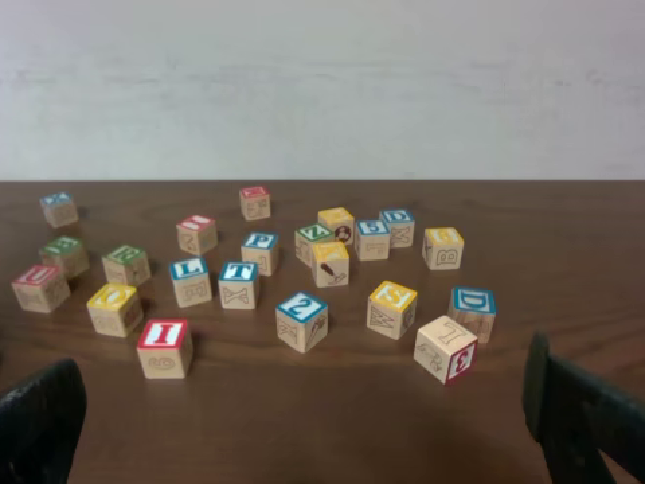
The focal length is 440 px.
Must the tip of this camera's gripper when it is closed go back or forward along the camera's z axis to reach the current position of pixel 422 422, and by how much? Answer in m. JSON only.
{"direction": "forward", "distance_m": 0.193}

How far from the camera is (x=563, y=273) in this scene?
43.6cm

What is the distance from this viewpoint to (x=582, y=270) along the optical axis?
0.439m

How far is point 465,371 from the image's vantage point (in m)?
0.326

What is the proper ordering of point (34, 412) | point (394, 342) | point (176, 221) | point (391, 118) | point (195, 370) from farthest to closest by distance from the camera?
point (391, 118)
point (176, 221)
point (394, 342)
point (195, 370)
point (34, 412)

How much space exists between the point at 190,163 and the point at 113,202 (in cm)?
11.7

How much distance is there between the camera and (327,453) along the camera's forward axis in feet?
0.876

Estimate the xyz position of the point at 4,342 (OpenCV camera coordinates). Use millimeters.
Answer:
(-259, 82, 340)

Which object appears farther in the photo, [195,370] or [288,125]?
[288,125]

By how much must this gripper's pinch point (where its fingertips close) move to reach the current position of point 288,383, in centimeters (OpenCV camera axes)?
(-2.0, 6.7, 21.7)

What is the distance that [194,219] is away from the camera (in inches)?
17.83

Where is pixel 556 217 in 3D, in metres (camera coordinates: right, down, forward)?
(0.281, -0.030, 0.536)

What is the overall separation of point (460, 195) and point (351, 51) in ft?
0.762

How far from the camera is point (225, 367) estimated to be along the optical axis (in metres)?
0.323

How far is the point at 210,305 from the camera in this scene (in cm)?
38.4

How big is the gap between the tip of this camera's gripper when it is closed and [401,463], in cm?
20.2

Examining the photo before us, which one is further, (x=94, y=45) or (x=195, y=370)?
(x=94, y=45)

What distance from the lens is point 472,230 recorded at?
50.5 cm

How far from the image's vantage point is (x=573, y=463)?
0.086 m

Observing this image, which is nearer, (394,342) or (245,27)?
(394,342)

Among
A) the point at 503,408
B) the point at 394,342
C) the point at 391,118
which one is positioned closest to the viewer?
the point at 503,408

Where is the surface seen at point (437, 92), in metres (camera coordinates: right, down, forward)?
(0.147, -0.193, 0.567)

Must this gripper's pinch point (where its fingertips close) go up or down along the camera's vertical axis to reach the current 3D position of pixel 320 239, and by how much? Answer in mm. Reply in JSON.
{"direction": "up", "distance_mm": 36}

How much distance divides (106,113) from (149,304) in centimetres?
32.9

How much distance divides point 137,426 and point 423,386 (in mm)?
196

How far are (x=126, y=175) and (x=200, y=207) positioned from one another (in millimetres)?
157

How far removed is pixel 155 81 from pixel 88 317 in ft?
1.094
